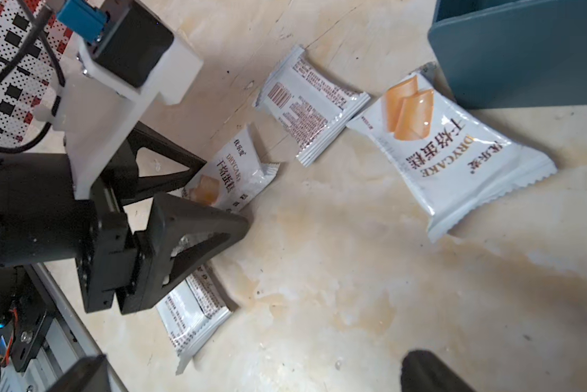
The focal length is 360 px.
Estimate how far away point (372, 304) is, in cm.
18.4
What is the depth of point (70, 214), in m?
0.187
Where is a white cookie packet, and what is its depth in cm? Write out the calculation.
Pixel: (461, 165)
Endpoints: (403, 80), (491, 200)
Span in the image = sqrt((491 - 403)**2 + (200 - 80)**2) = 149 px
Actual span ~ 6.9 cm
Depth = focal length * actual span / span in the image = 360 * 6.9 / 149 = 16.7 cm
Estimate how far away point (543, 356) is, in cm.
14.0
